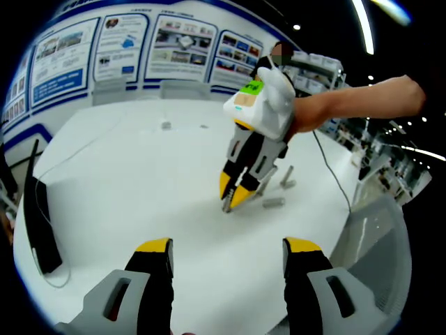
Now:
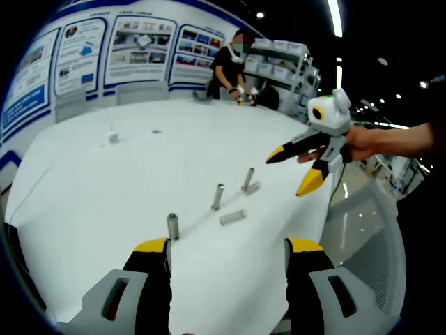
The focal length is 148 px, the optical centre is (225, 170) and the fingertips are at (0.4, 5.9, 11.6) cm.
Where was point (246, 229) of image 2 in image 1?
[279, 221]
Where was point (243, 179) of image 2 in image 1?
[282, 175]
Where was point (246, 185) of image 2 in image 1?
[284, 181]
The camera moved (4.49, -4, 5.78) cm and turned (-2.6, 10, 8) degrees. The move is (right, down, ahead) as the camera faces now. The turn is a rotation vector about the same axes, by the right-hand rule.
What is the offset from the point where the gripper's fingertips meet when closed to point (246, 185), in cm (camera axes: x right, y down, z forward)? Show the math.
In image 1: (284, 181)
Lens distortion: too large to triangulate
Depth by eye ≈ 33.5 cm
Right of the camera = (x - centre x) · depth / focal length = (246 - 225) · 33.5 / 148 = 4.8 cm
Down from the camera = (y - centre y) · depth / focal length = (185 - 170) · 33.5 / 148 = 3.4 cm
Offset = (right, down, depth) - fingertips = (4.8, 3.4, 33.5) - (0.4, 5.9, 11.6) = (4.4, -2.5, 21.9) cm
Would closing now pinch that exact spot? no
